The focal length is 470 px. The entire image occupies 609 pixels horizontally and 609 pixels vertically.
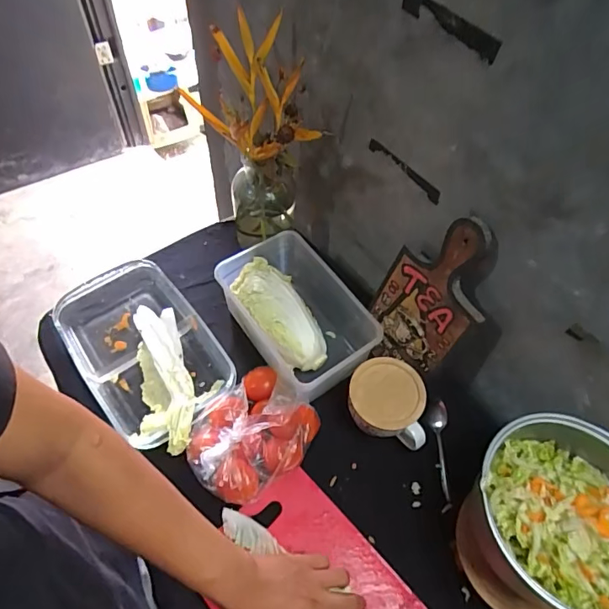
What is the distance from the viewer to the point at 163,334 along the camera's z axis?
27.23 inches

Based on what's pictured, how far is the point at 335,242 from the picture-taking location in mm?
862

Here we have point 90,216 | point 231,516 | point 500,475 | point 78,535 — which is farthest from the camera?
point 90,216

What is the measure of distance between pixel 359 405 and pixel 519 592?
0.27 m

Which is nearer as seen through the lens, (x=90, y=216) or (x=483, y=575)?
(x=483, y=575)

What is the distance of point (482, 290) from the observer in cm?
58.6

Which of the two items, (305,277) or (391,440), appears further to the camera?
(305,277)

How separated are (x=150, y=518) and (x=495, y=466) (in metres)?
0.38

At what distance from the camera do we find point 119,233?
6.340 feet

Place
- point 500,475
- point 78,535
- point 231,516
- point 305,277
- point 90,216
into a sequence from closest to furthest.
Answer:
point 78,535 → point 500,475 → point 231,516 → point 305,277 → point 90,216

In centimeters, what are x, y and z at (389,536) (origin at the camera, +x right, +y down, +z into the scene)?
(10.8, 29.5, 60.9)

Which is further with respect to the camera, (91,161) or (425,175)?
(91,161)

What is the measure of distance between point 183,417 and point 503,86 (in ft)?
1.73

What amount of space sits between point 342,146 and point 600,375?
1.426ft

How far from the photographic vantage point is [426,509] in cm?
62.6

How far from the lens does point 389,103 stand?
0.58 metres

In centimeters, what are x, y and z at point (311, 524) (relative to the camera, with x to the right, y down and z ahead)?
(0.9, 27.9, 60.5)

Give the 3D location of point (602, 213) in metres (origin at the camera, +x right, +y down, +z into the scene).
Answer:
(0.267, -0.082, 0.420)

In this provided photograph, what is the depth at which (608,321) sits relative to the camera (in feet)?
1.54

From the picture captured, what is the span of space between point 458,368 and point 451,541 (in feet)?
0.76

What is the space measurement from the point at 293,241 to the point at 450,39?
36.6 centimetres

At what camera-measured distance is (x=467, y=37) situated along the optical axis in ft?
1.43

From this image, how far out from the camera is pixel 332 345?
30.11 inches
